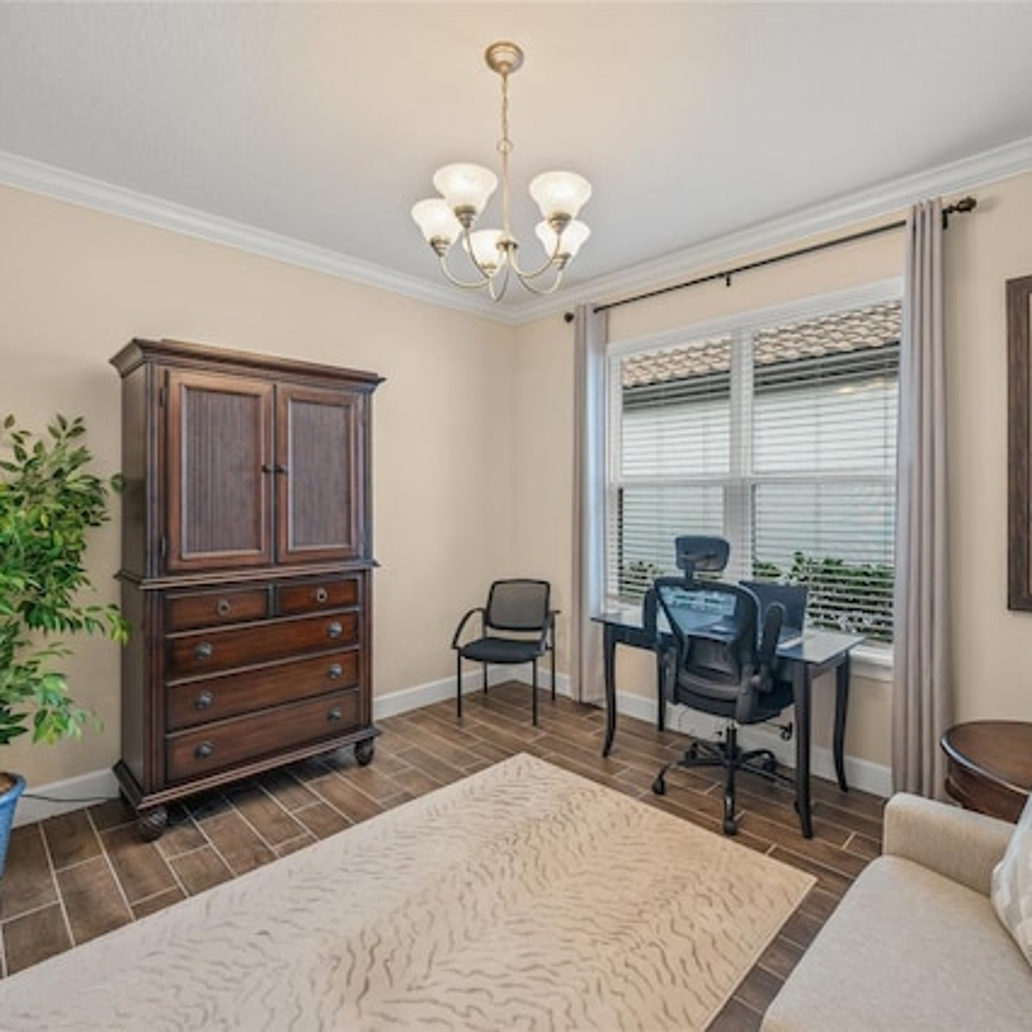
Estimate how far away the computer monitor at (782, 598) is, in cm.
305.9
